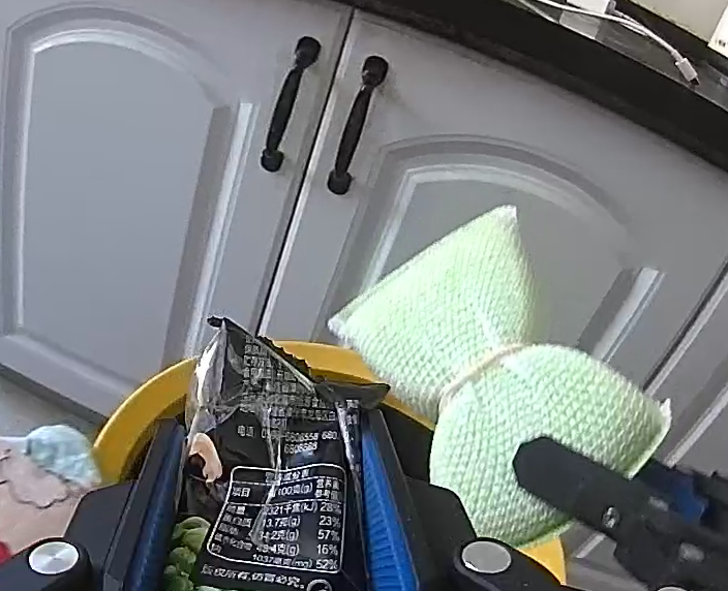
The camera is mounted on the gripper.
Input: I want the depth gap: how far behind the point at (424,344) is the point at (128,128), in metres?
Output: 0.338 m.
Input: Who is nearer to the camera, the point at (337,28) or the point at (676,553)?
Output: The point at (676,553).
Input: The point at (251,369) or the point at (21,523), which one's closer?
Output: The point at (251,369).
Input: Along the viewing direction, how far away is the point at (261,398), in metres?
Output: 0.116 m.
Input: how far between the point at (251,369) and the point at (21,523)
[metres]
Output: 0.151 m.
